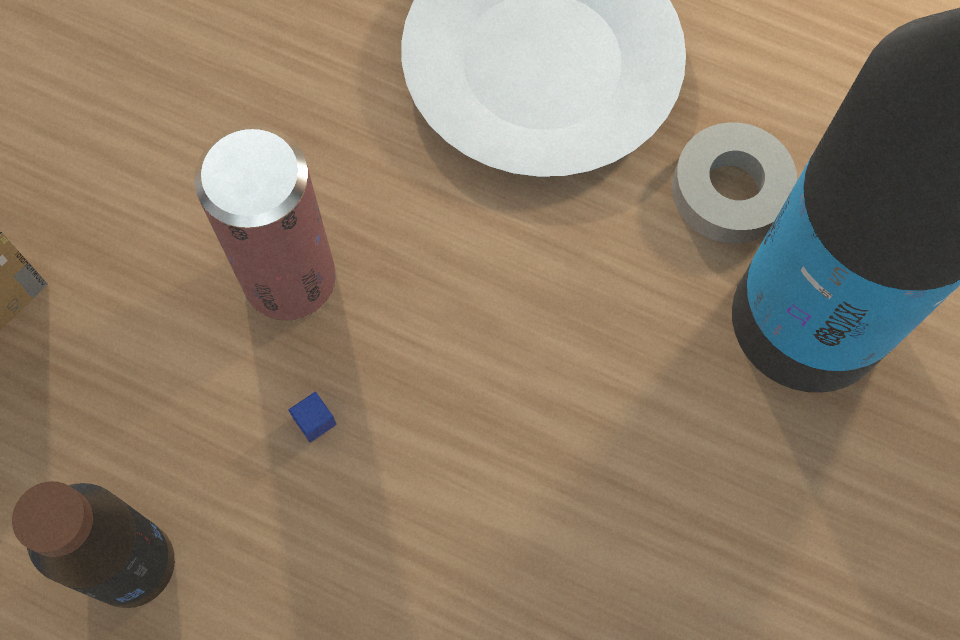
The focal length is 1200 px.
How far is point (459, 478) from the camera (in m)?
0.644
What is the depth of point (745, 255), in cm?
69.0
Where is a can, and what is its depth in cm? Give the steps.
Pixel: (267, 220)
Edges: (221, 246), (316, 200)
Size in pixels = √((316 - 221)² + (246 - 200)²) = 106 px
True size ≈ 5.2 cm
Distance = focal length × true size / size in pixels = 1200 × 5.2 / 106 = 58.9 cm
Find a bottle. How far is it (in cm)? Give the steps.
Pixel: (93, 543)
Edges: (72, 588), (114, 495)
Size in pixels = √((114 - 72)² + (588 - 495)²) = 102 px
True size ≈ 4.4 cm
Distance = focal length × true size / size in pixels = 1200 × 4.4 / 102 = 51.8 cm
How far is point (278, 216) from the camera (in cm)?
55.3
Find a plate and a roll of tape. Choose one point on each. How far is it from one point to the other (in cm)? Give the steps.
Plate: at (544, 78), depth ≈ 72.5 cm
Roll of tape: at (741, 154), depth ≈ 69.6 cm
Difference in the image plane ≈ 12.4 cm
Depth difference = 72.5 - 69.6 = 2.9 cm
Distance = √(difference in the image plane² + depth difference²) = √(12.4² + 2.9²) = 12.7 cm
